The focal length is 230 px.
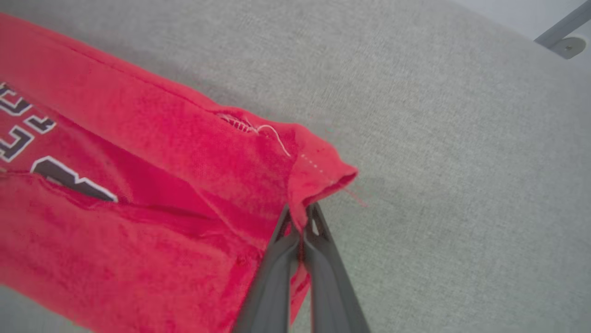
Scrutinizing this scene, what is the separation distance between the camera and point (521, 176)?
0.187m

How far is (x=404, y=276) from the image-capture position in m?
0.166

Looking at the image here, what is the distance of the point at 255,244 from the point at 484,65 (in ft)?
0.841

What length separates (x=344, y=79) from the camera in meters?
0.190

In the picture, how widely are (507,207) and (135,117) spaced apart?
11.71 inches

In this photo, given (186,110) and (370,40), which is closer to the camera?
(186,110)

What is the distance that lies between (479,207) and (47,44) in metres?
0.366

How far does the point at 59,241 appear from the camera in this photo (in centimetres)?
15.1

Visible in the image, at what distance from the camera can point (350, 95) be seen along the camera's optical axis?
0.615ft

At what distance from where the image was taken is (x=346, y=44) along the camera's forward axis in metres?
0.198

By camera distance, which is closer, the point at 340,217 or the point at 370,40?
the point at 340,217

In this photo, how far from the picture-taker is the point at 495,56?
212 mm

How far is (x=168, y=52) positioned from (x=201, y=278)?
0.178 meters

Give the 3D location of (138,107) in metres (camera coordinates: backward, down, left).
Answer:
(-0.165, -0.042, 0.115)

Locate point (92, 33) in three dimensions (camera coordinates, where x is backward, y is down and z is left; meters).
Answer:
(-0.188, -0.114, 0.175)

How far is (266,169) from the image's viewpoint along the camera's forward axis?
0.159 metres

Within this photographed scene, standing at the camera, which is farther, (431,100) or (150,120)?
(431,100)

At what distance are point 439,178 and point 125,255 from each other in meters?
0.236

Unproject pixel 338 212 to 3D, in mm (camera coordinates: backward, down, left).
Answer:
(-169, 34, -31)

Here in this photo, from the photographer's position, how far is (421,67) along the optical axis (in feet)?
0.654

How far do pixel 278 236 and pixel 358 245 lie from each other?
0.104m
